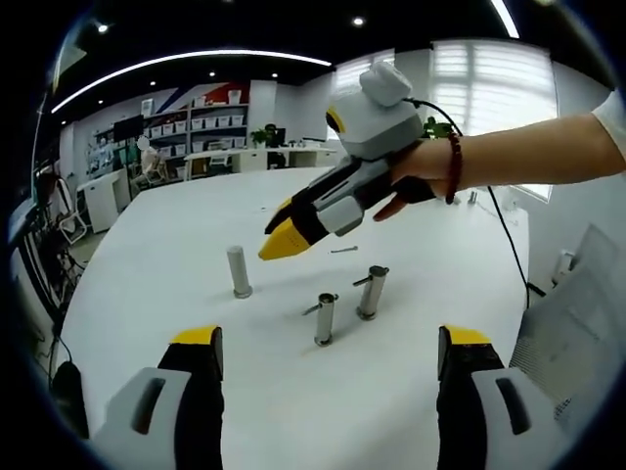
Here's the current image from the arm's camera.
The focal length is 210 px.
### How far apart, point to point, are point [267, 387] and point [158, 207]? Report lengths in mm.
It's about 665 millimetres.

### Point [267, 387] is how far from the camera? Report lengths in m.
The depth is 0.143 metres.

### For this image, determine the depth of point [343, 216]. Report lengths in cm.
I'd say 16.4 centimetres.

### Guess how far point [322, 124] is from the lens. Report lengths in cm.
Looks like 425.0 centimetres.

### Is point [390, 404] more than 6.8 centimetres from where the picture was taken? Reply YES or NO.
YES

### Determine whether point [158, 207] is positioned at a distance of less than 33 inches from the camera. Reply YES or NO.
YES

